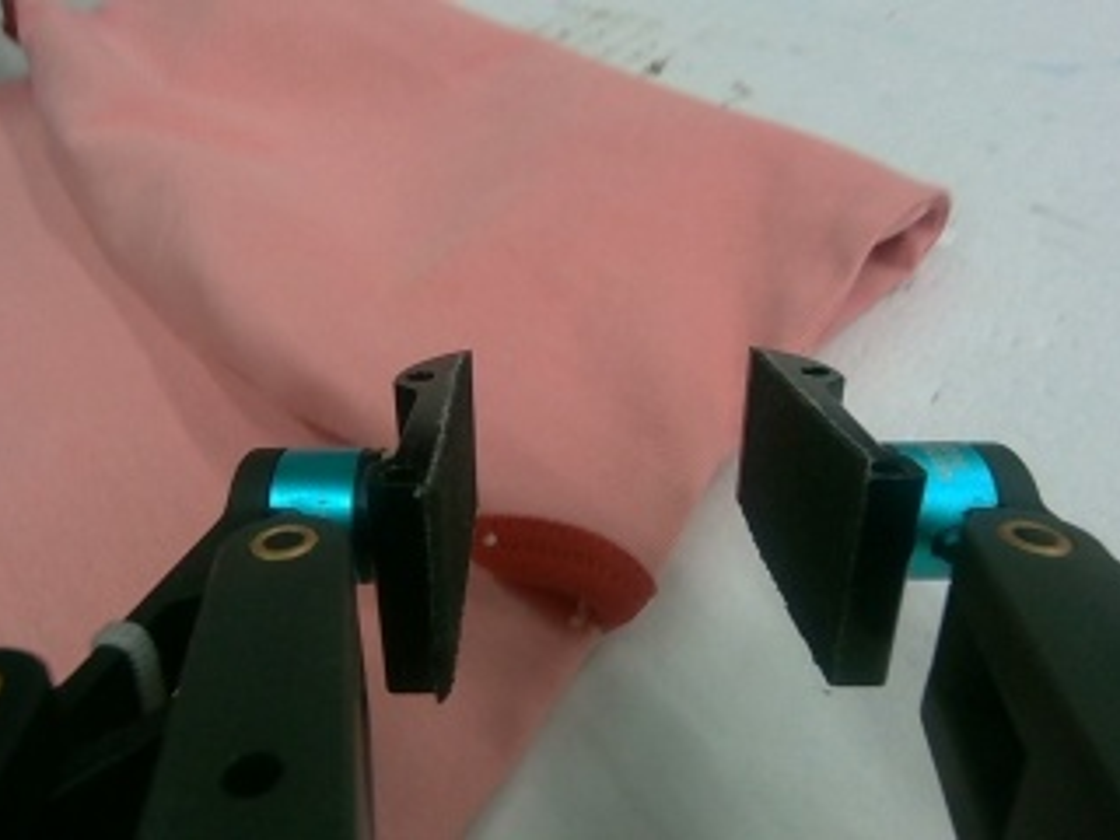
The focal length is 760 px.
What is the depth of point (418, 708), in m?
0.12
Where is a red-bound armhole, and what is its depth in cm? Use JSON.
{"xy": [544, 554], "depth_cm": 12.4}
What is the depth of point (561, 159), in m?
0.20
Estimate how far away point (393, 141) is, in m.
0.23
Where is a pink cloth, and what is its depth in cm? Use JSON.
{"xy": [285, 197], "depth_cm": 20.2}
